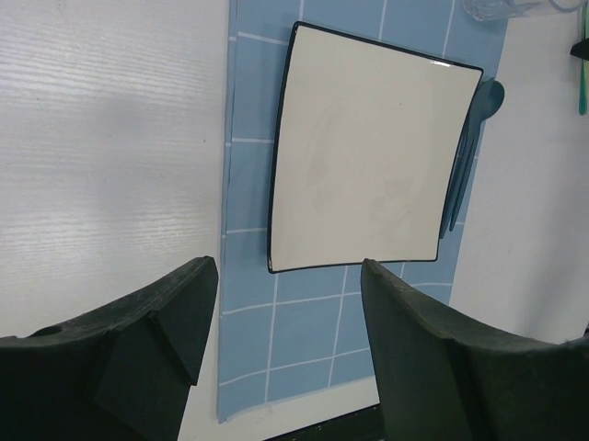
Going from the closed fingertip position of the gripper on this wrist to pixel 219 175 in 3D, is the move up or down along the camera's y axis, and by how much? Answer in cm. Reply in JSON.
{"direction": "up", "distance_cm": 5.8}

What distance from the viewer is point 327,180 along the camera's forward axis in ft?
1.114

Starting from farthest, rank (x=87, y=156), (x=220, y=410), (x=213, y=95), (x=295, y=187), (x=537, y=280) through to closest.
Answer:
(x=537, y=280)
(x=220, y=410)
(x=295, y=187)
(x=213, y=95)
(x=87, y=156)

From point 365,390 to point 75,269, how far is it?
1.234ft

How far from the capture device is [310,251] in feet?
1.154

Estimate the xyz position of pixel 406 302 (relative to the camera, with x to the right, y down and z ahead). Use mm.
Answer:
(28, 21, 95)

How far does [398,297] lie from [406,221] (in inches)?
12.30

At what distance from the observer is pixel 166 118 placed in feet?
0.916

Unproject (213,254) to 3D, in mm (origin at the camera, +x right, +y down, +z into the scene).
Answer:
(-78, 27, 328)

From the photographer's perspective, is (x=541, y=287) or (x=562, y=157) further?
(x=541, y=287)

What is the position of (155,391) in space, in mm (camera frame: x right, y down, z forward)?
(-35, 41, 88)

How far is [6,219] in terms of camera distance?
0.255m

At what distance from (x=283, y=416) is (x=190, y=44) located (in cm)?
40.3

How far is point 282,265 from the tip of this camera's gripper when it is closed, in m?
0.189

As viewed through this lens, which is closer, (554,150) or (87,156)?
(87,156)

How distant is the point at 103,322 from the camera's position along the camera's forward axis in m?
0.079

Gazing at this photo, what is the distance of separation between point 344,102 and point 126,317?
28.5 cm

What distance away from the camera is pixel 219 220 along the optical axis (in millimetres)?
322

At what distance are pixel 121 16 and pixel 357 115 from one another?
202 mm

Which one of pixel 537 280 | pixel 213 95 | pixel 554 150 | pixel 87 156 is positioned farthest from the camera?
pixel 537 280

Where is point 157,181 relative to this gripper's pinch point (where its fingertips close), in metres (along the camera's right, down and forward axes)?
(-0.109, -0.051, 0.141)

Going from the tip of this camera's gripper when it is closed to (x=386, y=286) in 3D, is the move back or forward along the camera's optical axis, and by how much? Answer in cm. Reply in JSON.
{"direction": "back", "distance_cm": 4.1}

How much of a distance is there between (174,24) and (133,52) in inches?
1.44

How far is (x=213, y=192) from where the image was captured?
312mm

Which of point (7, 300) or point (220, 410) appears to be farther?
point (220, 410)

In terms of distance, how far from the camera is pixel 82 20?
9.45 inches

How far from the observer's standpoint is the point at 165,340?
0.304 ft
